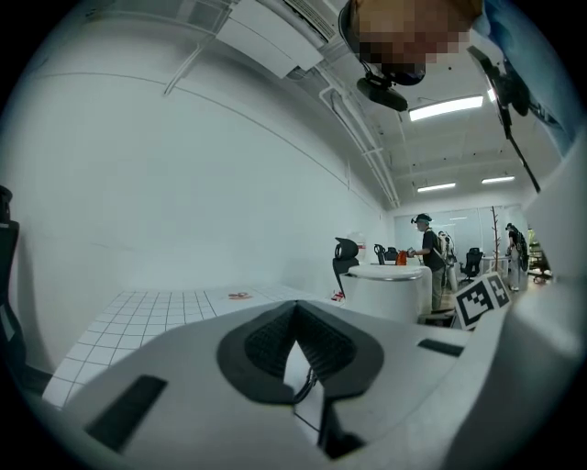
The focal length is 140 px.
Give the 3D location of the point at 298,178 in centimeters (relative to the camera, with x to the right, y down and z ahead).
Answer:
(4.3, -56.9, 136.8)

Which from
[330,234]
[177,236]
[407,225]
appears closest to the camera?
[177,236]

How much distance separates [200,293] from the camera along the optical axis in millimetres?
653

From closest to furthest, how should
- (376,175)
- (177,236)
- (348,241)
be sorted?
(177,236) < (348,241) < (376,175)

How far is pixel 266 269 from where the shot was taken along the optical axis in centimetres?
105.9

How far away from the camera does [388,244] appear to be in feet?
15.106

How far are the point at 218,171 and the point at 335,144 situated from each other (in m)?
2.025

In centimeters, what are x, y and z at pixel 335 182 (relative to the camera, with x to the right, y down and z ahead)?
(60.1, -75.9, 192.4)

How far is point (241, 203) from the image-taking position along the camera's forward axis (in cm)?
93.8

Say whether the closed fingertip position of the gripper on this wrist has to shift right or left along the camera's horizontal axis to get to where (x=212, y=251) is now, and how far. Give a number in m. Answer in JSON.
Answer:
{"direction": "left", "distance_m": 0.516}

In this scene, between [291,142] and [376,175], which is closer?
[291,142]

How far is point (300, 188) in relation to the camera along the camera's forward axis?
1.379 meters

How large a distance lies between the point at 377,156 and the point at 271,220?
239.5 centimetres

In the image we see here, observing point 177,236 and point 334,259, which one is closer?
point 177,236

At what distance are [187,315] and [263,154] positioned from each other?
1.200 meters

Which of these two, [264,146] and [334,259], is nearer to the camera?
[334,259]

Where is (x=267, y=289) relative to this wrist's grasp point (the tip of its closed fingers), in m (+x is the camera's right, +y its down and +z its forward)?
(-0.188, 0.320, 0.768)

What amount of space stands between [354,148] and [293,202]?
263.5cm

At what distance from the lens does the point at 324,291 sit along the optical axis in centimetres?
160.1

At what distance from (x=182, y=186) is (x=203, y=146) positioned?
317 millimetres

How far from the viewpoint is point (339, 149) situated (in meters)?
2.163

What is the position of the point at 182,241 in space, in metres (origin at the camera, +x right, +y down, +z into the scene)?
(-0.633, 0.046, 0.665)

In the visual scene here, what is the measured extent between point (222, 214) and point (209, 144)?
19.70 inches

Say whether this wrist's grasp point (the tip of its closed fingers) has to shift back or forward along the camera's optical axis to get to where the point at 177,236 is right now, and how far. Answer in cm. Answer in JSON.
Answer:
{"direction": "forward", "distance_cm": 53.3}

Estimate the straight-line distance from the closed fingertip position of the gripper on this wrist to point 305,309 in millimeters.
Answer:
16

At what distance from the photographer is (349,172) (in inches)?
92.53

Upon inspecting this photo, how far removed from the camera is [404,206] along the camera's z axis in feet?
14.296
